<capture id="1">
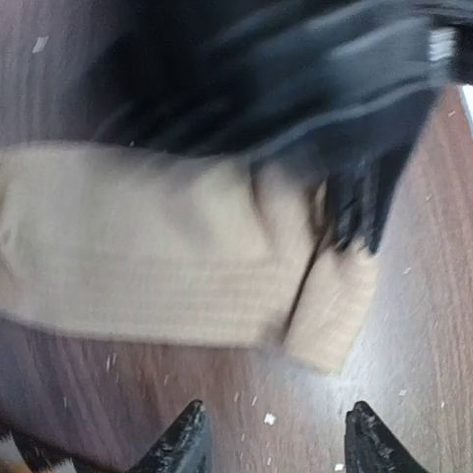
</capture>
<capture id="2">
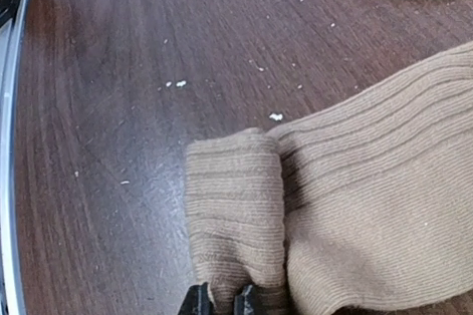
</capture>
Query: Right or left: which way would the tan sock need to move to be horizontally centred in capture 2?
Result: left
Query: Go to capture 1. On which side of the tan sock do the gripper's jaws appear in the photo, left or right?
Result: right
